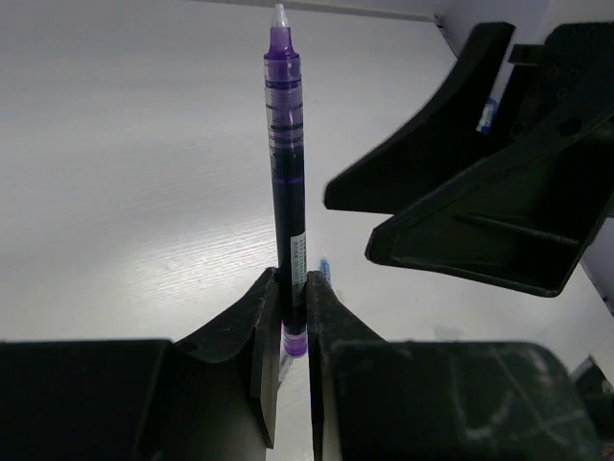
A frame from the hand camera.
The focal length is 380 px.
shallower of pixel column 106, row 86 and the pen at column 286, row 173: The pen at column 286, row 173.
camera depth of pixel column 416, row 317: 48 centimeters.
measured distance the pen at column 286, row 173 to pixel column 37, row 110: 39 centimeters.
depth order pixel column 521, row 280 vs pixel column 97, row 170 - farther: Pixel column 97, row 170.
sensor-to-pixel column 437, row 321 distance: 49 centimeters.
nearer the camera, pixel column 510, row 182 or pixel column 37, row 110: Pixel column 510, row 182.
